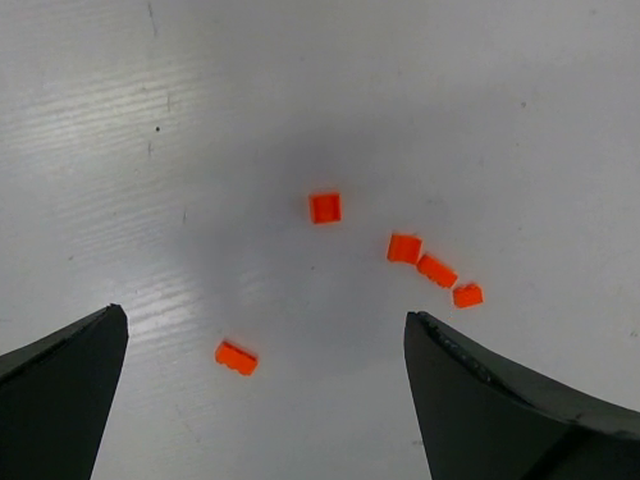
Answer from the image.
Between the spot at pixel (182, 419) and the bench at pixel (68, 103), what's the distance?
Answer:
Roughly 19.2 centimetres.
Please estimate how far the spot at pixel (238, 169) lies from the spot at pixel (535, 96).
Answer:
Roughly 17.9 centimetres.
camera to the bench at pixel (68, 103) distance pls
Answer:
Roughly 25.1 centimetres.
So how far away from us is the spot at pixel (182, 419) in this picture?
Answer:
Roughly 29.7 centimetres.
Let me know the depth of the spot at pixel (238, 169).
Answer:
Roughly 27.6 centimetres.
